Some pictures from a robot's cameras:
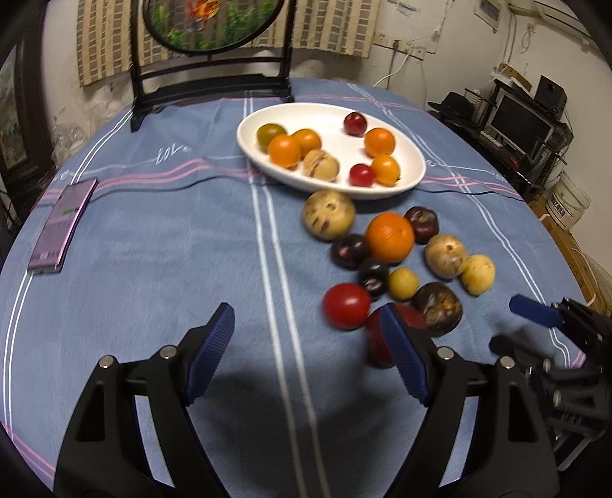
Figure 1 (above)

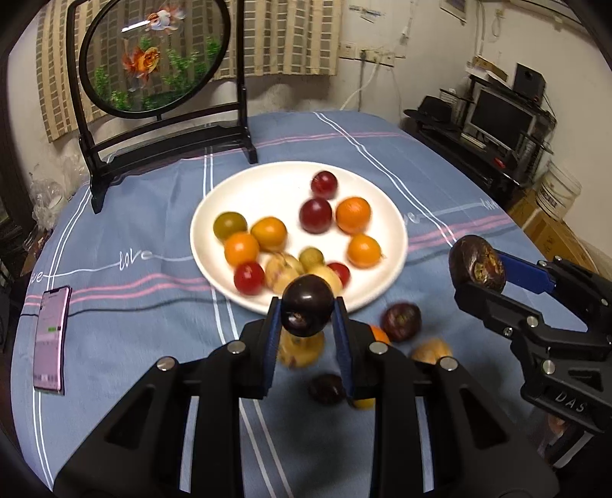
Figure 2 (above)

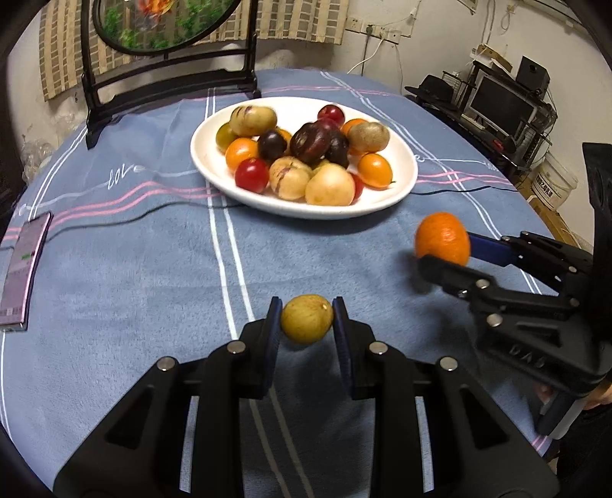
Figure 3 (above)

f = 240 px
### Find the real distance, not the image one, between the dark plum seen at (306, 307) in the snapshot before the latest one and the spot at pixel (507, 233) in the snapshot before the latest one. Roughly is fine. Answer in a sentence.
It comes to 41 centimetres.

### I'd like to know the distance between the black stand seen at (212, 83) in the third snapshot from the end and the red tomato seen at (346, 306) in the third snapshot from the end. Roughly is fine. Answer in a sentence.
It's about 52 centimetres.

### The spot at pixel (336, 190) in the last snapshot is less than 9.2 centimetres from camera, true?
no

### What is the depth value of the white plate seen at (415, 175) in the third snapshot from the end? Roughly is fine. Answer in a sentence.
The camera is 26 centimetres from the white plate seen at (415, 175) in the third snapshot from the end.

